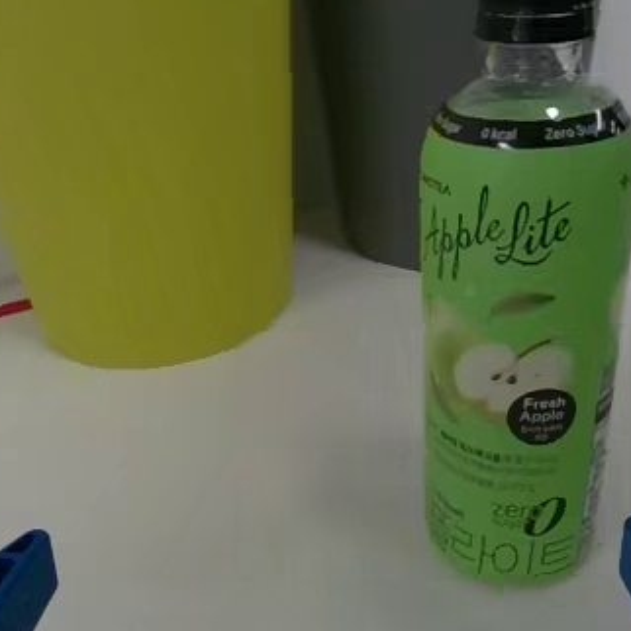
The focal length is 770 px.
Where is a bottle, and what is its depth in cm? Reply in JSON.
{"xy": [528, 202], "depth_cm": 19.9}
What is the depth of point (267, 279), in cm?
44.5
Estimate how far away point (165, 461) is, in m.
0.358
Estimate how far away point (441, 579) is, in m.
0.285
